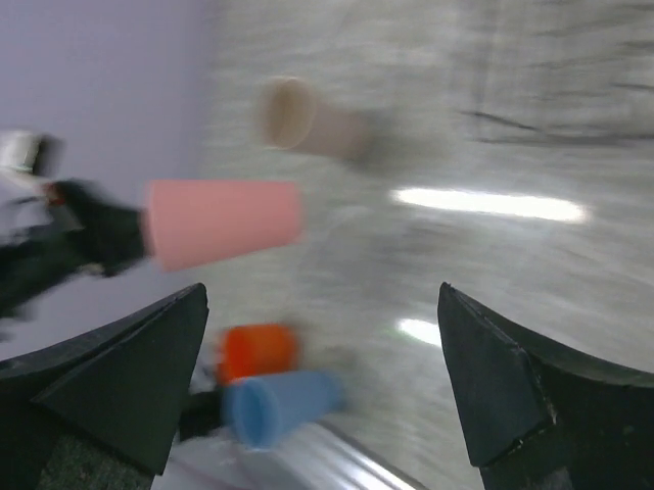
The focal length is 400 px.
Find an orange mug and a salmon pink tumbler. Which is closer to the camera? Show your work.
Orange mug: pixel (252, 349), depth ≈ 56.9 cm
Salmon pink tumbler: pixel (198, 222), depth ≈ 34.3 cm
Comparison: 34.3 < 56.9
Answer: salmon pink tumbler
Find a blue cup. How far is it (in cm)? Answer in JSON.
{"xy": [273, 403], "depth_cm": 46.9}
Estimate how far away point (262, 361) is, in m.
0.574
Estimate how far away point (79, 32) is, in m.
0.686
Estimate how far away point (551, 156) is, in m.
0.391
